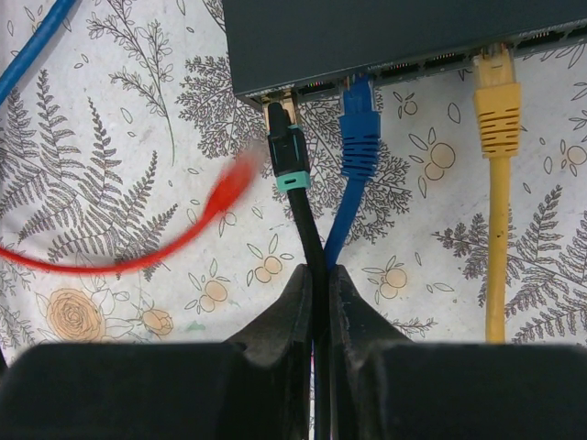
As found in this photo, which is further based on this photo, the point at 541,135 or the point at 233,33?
the point at 541,135

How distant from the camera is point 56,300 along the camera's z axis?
248mm

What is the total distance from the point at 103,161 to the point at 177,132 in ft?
0.155

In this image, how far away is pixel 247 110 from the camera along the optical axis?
186mm

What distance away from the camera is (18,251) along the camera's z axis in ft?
0.809

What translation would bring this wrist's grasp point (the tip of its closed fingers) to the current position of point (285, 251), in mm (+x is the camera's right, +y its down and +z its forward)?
(-14, -4, 49)

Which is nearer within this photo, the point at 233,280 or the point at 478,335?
the point at 478,335

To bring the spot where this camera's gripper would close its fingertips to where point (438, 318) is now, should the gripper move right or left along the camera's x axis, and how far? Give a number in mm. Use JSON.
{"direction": "right", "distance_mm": 58}

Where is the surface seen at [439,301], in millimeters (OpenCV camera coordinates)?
(69, 38, 181)

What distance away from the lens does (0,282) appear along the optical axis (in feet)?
0.844

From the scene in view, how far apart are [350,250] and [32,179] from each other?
7.13 inches

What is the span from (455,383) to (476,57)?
0.116 meters

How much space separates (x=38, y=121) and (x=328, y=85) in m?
0.170

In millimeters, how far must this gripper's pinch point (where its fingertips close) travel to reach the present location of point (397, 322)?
64

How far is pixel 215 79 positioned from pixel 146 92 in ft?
0.123

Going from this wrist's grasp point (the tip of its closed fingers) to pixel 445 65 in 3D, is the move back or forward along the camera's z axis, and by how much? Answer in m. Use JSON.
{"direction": "back", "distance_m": 0.022}

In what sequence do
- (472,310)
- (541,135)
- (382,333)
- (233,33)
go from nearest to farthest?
(382,333)
(233,33)
(541,135)
(472,310)

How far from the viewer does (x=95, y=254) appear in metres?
0.231

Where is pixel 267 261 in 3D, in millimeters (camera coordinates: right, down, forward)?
(-13, 21, 201)

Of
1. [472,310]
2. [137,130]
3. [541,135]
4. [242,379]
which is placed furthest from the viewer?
[137,130]

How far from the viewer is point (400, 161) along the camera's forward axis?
171 mm

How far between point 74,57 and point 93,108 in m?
0.025

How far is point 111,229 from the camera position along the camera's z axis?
0.224 meters

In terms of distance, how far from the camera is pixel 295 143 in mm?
133

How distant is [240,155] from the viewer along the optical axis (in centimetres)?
19.2

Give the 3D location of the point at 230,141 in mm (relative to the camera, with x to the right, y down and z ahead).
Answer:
(-29, -37, 192)

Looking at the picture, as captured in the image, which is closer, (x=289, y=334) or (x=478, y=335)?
(x=289, y=334)
